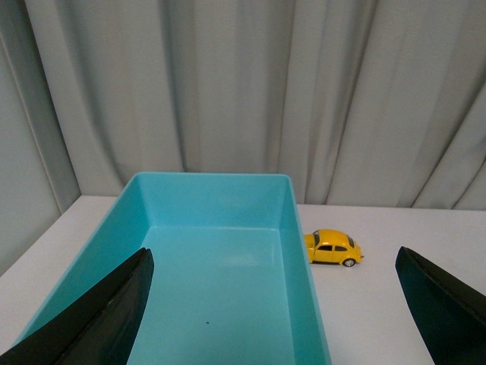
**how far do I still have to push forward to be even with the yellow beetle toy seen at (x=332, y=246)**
It's 10.1 in.

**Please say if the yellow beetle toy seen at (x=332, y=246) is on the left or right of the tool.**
For the yellow beetle toy seen at (x=332, y=246), it's right.

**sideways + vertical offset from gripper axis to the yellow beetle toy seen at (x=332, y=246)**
Aligning the claw with the yellow beetle toy seen at (x=332, y=246) in the gripper's frame takes 4.7 in to the right and 8.7 in down.

